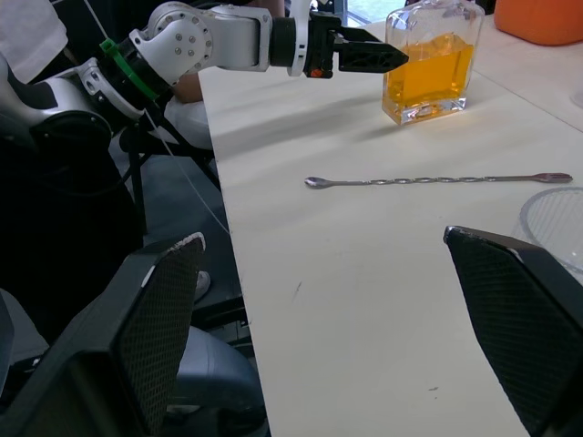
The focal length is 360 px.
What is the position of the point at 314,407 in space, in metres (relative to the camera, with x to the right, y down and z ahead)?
(0.014, 0.118, 0.219)

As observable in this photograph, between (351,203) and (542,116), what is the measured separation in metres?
0.266

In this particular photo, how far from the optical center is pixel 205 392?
0.483 meters

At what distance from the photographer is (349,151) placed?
15.85 inches

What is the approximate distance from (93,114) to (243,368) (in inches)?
16.02

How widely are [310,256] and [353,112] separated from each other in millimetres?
243

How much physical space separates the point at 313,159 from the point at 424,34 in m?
0.175

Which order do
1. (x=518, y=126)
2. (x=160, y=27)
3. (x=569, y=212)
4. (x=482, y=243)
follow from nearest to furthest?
(x=482, y=243), (x=569, y=212), (x=160, y=27), (x=518, y=126)

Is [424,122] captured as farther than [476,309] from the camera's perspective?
Yes

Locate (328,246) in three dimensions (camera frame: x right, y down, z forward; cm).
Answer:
(3.1, 2.5, 30.7)

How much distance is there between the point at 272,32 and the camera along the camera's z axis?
0.352 metres

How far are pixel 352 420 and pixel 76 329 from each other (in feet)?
0.644

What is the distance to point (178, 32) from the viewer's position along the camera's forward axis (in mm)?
321

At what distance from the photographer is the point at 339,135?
42.9 cm

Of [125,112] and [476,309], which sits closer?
[476,309]

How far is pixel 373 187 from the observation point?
35.3 centimetres

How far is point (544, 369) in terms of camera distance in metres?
0.065

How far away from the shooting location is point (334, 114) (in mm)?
466

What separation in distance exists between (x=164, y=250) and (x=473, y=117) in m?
0.441

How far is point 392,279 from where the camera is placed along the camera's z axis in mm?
277

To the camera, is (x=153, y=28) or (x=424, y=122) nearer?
(x=153, y=28)

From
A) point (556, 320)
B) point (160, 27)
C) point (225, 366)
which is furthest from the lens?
point (225, 366)

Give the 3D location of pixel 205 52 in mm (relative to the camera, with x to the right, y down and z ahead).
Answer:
(-84, -159, 340)
